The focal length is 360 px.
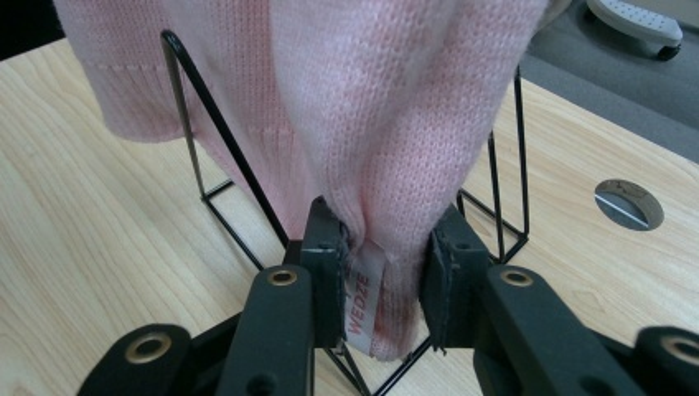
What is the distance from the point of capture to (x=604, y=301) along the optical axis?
9.26 inches

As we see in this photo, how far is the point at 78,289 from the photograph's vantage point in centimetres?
23.8

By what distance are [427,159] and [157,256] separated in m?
0.237

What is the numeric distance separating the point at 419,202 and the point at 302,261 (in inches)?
1.14

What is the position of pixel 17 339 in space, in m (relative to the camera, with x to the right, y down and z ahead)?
(-0.204, 0.087, 0.220)

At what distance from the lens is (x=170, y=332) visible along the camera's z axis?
2.37 inches

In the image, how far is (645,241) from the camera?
261mm

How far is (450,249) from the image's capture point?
0.255 ft

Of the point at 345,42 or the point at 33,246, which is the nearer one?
the point at 345,42

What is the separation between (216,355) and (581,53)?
5.651 ft

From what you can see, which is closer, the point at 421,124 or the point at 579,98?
the point at 421,124

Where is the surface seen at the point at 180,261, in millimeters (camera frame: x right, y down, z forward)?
(-118, 44, 250)

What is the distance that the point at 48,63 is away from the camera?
0.381 meters

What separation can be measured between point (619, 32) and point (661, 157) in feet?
5.154

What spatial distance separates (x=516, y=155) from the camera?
0.309m

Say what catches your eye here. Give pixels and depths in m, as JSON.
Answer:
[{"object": "sewn label", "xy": [363, 301], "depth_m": 0.101}]

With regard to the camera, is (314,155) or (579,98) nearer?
(314,155)

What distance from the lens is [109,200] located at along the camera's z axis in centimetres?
27.9
